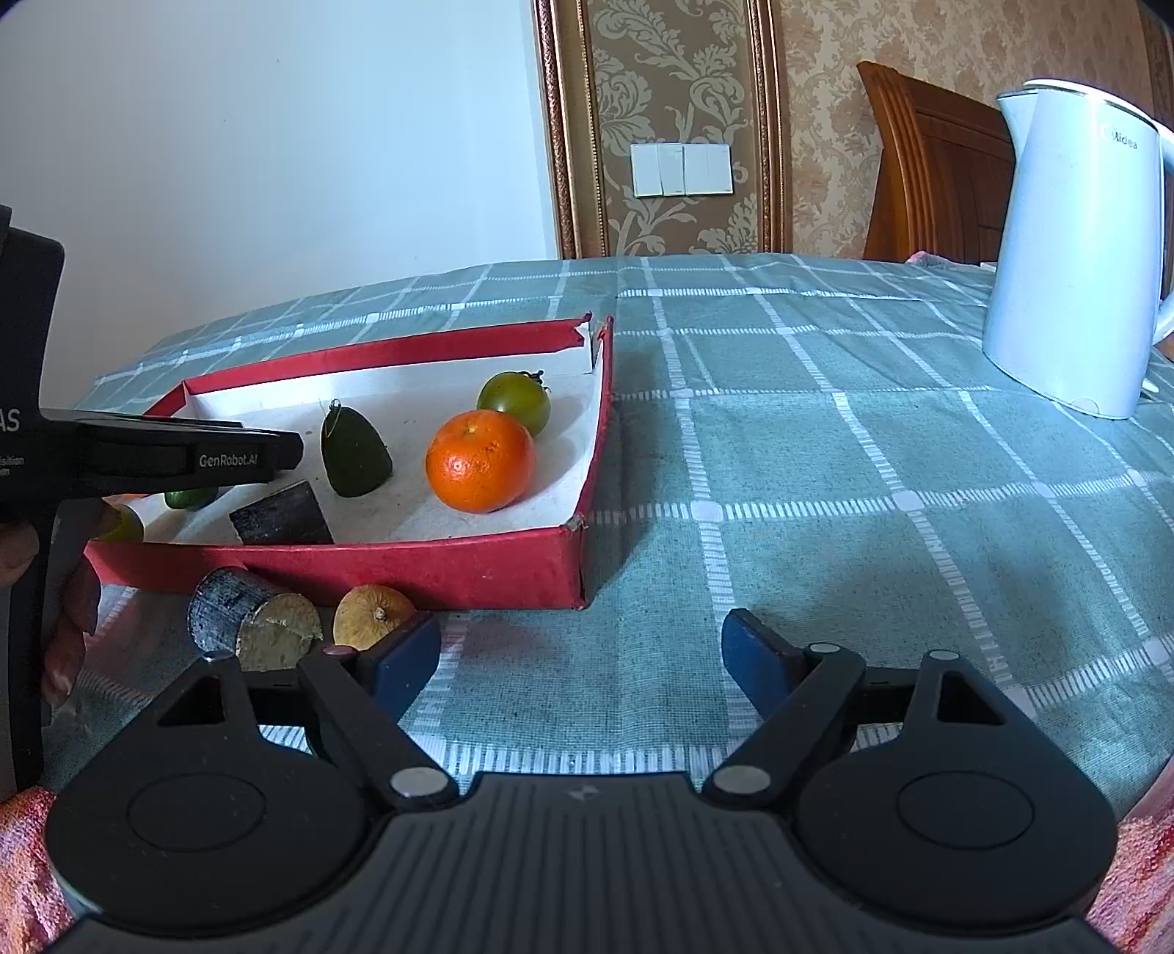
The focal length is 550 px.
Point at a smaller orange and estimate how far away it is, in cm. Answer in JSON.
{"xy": [478, 461], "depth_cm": 20.6}
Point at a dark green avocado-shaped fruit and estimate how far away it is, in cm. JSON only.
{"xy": [356, 459], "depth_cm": 23.3}
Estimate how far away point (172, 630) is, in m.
0.17
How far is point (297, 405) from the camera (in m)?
0.33
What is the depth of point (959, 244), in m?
0.84
